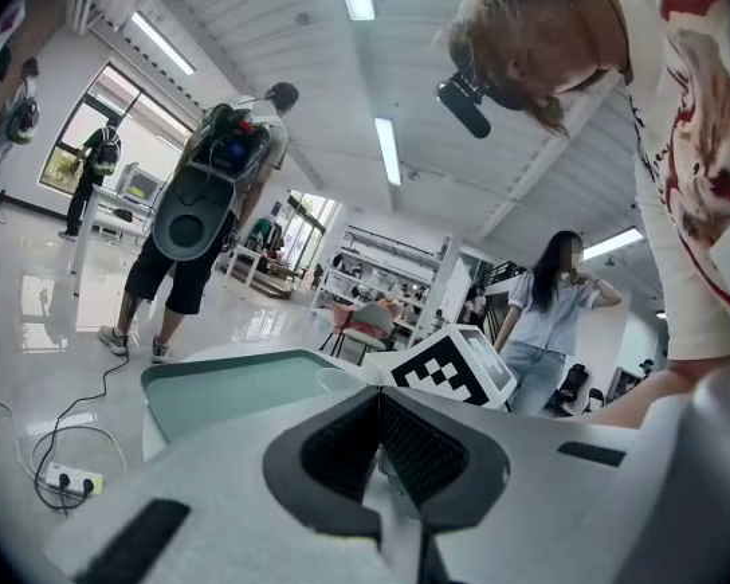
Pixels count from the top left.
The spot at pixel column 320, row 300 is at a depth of 4.13 m.
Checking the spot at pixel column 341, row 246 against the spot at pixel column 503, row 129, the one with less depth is the spot at pixel column 503, row 129.
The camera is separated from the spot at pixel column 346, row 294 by 3.88 m.
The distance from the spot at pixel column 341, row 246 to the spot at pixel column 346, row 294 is 1.00 m.
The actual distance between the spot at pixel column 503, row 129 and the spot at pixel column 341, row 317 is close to 2.74 m.
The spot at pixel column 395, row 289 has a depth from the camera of 3.65 m.
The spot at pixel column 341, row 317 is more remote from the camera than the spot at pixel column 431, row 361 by 2.25 m.
